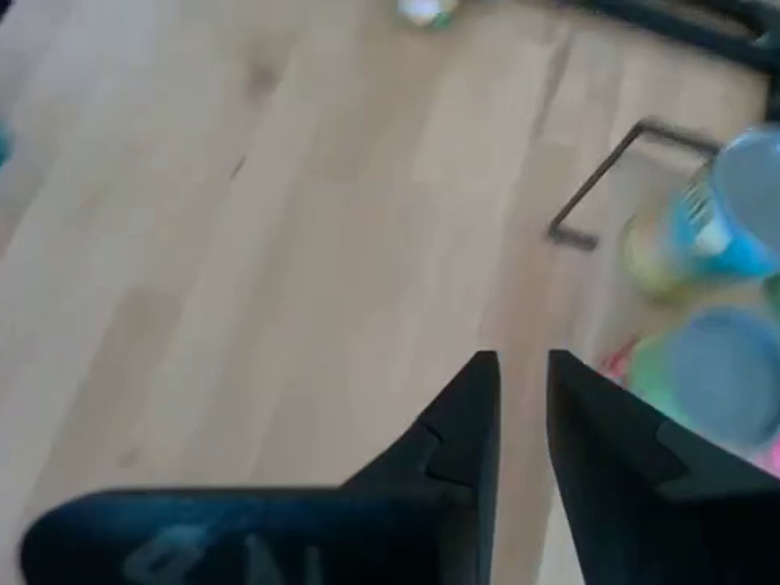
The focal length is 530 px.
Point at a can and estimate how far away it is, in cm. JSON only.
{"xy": [728, 236], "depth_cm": 24.1}
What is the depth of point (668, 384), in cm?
22.8
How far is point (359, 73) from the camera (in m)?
0.50
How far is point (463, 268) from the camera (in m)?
0.47
